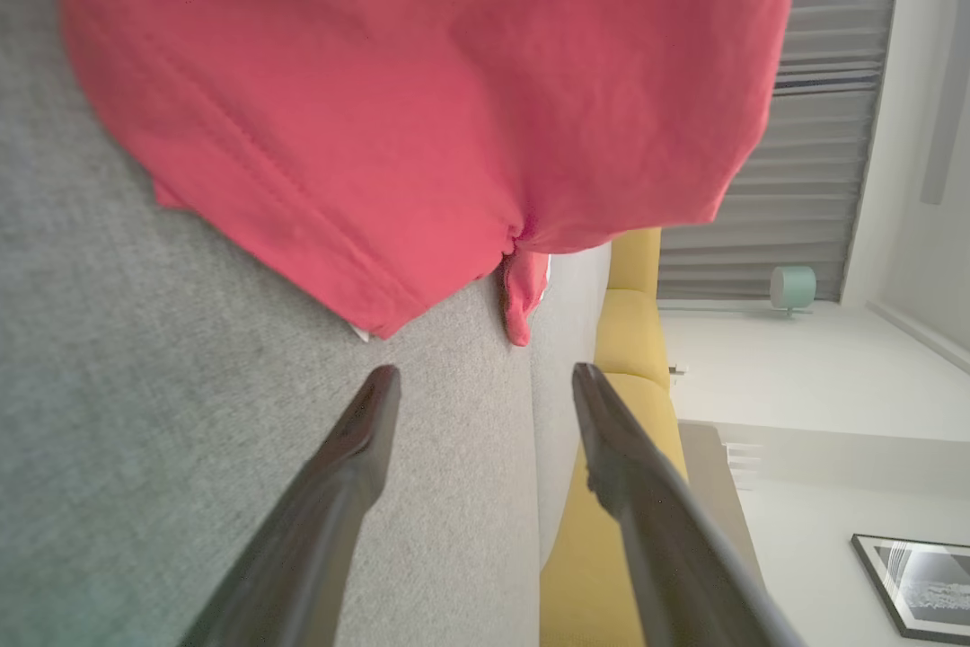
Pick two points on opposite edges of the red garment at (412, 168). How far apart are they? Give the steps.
Real size ≈ 14.9 cm
Edges: (147, 168), (737, 168)
Size in the image = 737 − 147 = 590 px
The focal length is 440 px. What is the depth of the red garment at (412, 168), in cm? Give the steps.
Depth = focal length × real size / size in the image = 440 × 14.9 / 590 = 11.1 cm
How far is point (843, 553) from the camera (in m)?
1.555
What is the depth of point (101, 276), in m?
0.077
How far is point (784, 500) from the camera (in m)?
1.819
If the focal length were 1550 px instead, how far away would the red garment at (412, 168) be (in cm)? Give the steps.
Depth = focal length × real size / size in the image = 1550 × 14.9 / 590 = 39.1 cm
